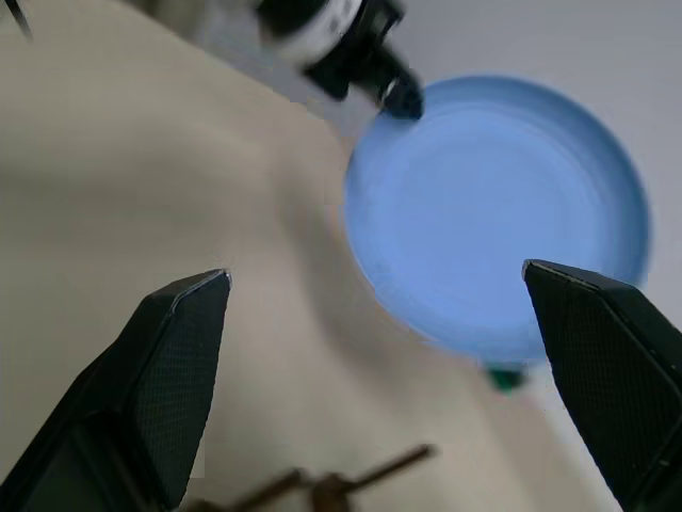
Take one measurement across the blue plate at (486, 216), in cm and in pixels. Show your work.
Actual size ~ 20.1 cm
Endpoints: (378, 301), (603, 126)
Size in the image = sqrt((603 - 378)**2 + (301 - 126)**2) = 285 px
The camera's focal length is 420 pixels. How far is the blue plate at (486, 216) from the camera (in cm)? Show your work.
Distance = focal length * actual size / size in the image = 420 * 20.1 / 285 = 29.6 cm
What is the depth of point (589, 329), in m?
0.075
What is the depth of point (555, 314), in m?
0.087
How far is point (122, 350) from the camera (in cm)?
6.4
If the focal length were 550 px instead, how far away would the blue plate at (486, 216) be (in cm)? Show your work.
Distance = focal length * actual size / size in the image = 550 * 20.1 / 285 = 38.8 cm
